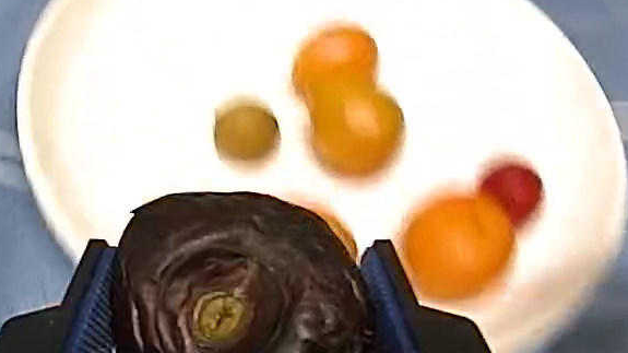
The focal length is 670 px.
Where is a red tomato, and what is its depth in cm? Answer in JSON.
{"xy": [510, 185], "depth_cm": 23.6}
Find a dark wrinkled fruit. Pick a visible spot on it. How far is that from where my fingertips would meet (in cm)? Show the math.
Where the fingertips would meet: at (235, 267), depth ≈ 13.1 cm
Dark wrinkled fruit: at (244, 328), depth ≈ 9.8 cm
Ahead = object depth − fingertip depth = 9.8 − 13.1 = -3.3 cm
Right of the fingertips ≈ 0.1 cm
Down from the fingertips ≈ 0.1 cm
Distance = √(ahead² + right² + down²) = √((-3.3)² + 0.1² + 0.1²) = 3.3 cm
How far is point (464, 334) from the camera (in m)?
0.087
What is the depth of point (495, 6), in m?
0.326
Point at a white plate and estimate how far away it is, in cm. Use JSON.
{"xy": [194, 12], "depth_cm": 32.1}
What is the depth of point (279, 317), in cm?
9.9
